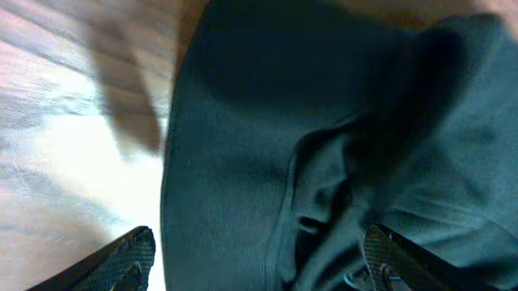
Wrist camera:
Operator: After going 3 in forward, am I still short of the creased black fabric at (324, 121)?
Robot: No.
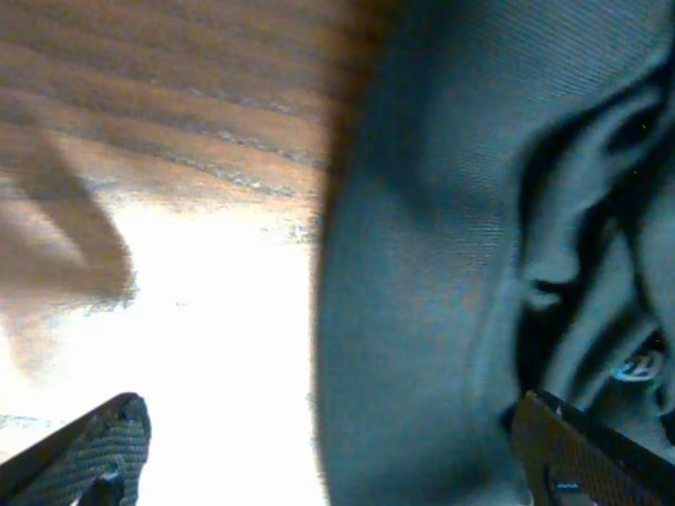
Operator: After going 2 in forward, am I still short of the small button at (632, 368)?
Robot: Yes.
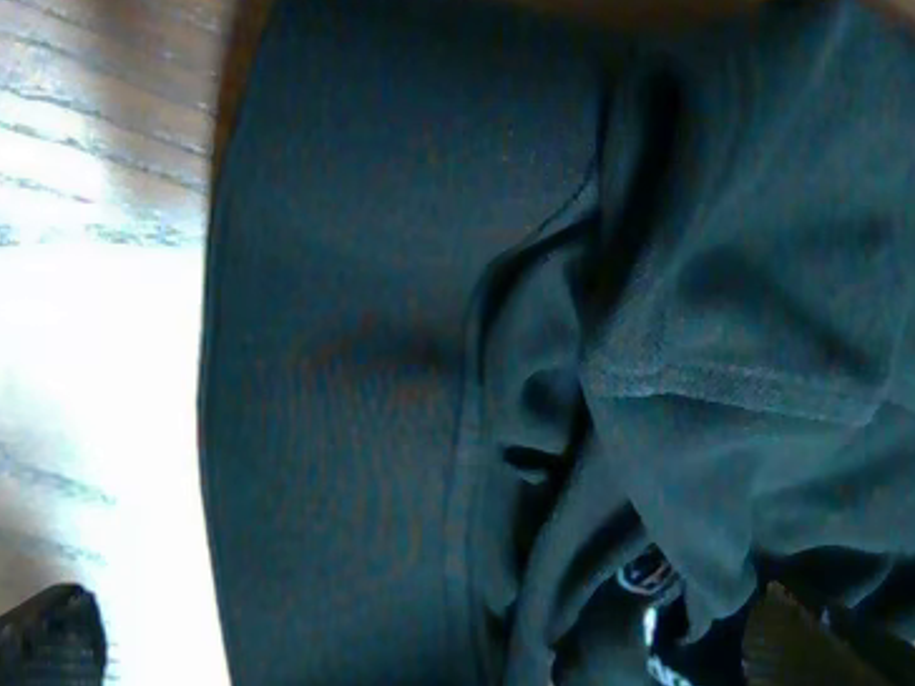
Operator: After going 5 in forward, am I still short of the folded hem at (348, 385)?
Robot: No.
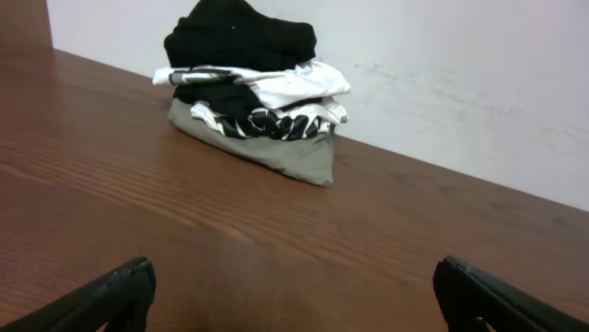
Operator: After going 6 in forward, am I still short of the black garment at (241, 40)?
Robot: Yes.
